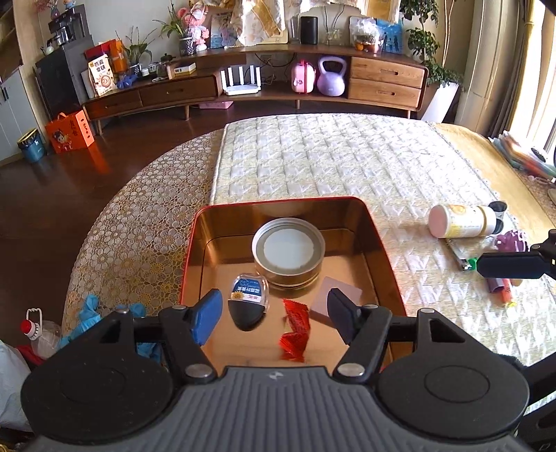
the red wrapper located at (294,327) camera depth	9 inches
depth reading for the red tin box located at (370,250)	10 inches
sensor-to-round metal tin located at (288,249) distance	11 inches
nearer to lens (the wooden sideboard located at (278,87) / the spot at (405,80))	the spot at (405,80)
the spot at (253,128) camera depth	19 inches
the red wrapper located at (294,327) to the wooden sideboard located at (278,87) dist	69 inches
